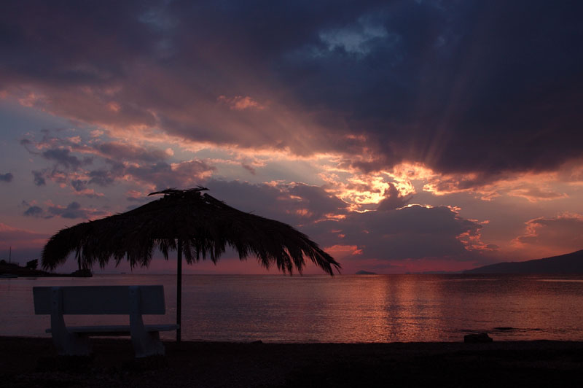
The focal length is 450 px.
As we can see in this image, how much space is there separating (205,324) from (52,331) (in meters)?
20.1

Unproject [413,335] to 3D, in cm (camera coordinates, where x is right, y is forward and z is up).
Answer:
(607, 2217, -705)

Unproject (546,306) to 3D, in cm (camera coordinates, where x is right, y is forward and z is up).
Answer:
(2311, 4034, -1019)

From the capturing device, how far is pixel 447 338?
69.8 feet

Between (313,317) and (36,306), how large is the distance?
82.5 feet

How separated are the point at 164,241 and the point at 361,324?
1910cm

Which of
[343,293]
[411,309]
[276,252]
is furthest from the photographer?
[343,293]

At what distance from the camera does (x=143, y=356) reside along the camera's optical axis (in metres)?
6.72

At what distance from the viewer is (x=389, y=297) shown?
5712cm

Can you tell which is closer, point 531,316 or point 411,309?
point 531,316

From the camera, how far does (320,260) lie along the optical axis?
866cm

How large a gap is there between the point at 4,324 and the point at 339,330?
1820cm

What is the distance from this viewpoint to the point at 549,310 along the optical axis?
36.5 m

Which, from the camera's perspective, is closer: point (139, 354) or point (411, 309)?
point (139, 354)

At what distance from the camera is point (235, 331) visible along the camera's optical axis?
23297 millimetres

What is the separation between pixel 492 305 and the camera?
4216 centimetres

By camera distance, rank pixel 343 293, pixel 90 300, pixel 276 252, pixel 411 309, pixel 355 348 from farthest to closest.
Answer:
1. pixel 343 293
2. pixel 411 309
3. pixel 355 348
4. pixel 276 252
5. pixel 90 300

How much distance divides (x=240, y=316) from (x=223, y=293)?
36.9 m

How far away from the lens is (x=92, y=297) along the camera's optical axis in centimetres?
665

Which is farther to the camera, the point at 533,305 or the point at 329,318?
the point at 533,305

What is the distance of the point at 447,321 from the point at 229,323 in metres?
13.9

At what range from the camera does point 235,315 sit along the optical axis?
31.9m

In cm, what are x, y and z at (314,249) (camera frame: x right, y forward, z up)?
(45, 875, -108)
